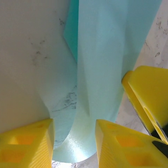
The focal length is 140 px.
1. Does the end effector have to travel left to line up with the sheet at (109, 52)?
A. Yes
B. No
B
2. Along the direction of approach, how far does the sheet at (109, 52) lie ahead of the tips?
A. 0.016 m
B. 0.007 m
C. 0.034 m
C
